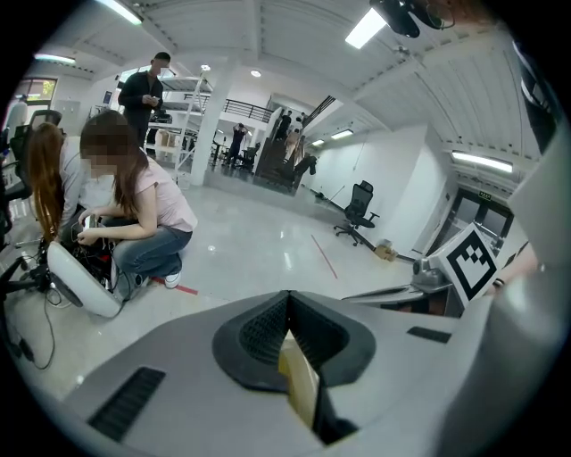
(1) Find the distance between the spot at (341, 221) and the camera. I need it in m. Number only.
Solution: 2.93
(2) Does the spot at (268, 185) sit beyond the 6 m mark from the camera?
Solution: nope
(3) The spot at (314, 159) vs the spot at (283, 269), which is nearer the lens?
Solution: spot at (283, 269)
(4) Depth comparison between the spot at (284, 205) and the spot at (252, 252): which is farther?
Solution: spot at (284, 205)
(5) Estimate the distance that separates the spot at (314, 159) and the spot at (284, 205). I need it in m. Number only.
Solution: 1.38
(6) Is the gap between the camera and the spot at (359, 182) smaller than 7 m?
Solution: yep
